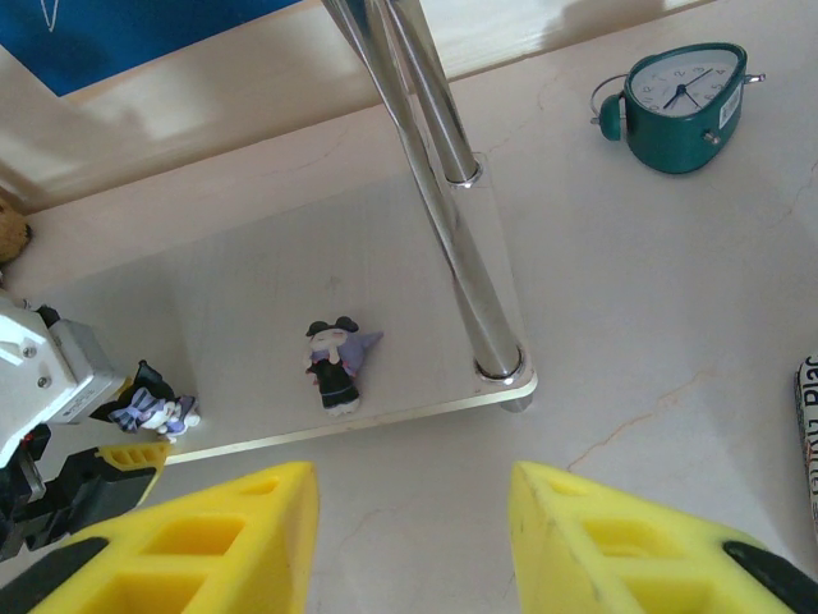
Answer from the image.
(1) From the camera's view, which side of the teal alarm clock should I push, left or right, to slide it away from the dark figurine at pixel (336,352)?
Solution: left
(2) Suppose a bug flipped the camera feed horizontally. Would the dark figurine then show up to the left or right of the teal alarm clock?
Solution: right
